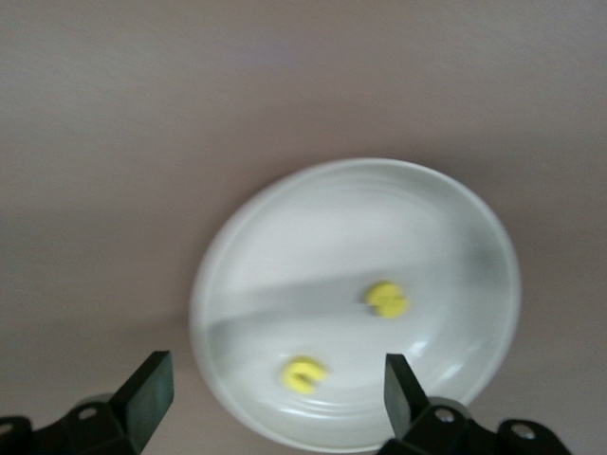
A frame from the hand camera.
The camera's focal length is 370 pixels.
**Question:** Is the spot at (375, 392) nearer the camera than the spot at (328, 133) is?
(A) No
(B) Yes
**Answer:** A

**Question:** Depth estimate for the beige plate at (285, 238), please.
(A) 23 millimeters
(B) 49 millimeters
(C) 224 millimeters
(D) 104 millimeters
**Answer:** C

**Question:** For this photo, is the spot at (52, 302) or the spot at (184, 34) closer to the camera?
(A) the spot at (184, 34)
(B) the spot at (52, 302)
**Answer:** A

**Question:** Let me know the depth of the spot at (237, 144).
(A) 916 millimeters
(B) 214 millimeters
(C) 347 millimeters
(D) 564 millimeters
**Answer:** B

**Question:** depth from camera for the spot at (125, 124)
(A) 500 millimeters
(B) 321 millimeters
(C) 132 millimeters
(D) 206 millimeters
**Answer:** D

**Question:** Is the spot at (360, 175) more than 80 millimeters from where the picture was taken?
(A) Yes
(B) No
**Answer:** A

**Question:** need distance the spot at (237, 144) to the beige plate at (285, 238)
(A) 62 millimeters
(B) 123 millimeters
(C) 32 millimeters
**Answer:** A

